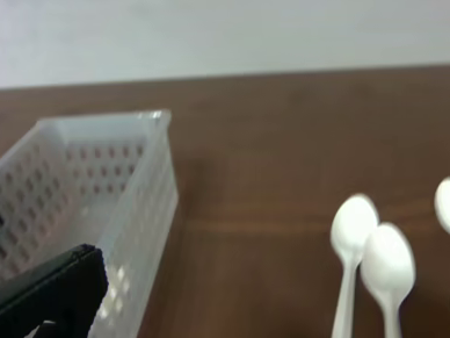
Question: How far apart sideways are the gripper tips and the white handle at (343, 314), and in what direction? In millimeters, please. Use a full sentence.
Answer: The lateral shift required before the jaws line up with the white handle at (343, 314) is 45 millimeters to the right.

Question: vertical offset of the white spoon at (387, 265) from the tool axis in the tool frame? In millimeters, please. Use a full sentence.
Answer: For the arm to point straight at the white spoon at (387, 265), its up/down shift in the end effector's frame is 124 millimeters down.

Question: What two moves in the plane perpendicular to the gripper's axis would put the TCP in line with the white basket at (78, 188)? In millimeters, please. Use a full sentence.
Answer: The in-plane displacement from the gripper axis to the white basket at (78, 188) amounts to 192 millimeters to the left and 118 millimeters down.

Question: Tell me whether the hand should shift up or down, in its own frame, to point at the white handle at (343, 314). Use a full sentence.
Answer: In the tool frame, pointing straight at the white handle at (343, 314) requires the gripper to move down.

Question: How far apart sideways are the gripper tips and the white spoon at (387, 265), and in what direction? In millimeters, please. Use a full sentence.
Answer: The lateral shift required before the jaws line up with the white spoon at (387, 265) is 80 millimeters to the right.

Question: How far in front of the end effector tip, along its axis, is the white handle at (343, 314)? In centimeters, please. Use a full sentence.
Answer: Depth-wise, along the approach, the white handle at (343, 314) lies in front of the fingers by 11.4 centimeters.

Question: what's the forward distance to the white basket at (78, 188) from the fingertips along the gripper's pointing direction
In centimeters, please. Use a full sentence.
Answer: The remaining forward travel before the fingers are even with the white basket at (78, 188) is 23.5 centimeters.

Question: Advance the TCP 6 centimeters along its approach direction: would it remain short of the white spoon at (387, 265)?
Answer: yep

